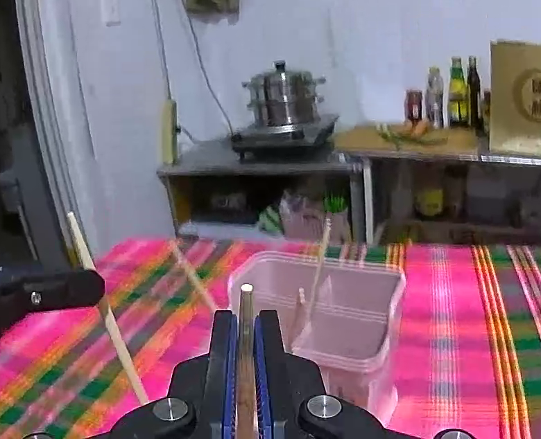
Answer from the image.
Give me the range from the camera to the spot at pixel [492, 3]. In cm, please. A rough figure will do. About 125 centimetres from the camera.
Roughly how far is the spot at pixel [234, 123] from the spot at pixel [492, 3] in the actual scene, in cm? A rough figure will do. Approximately 120 centimetres.
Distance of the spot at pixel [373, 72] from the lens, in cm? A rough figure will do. Roughly 153 centimetres.
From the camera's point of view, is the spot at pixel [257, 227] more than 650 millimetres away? yes
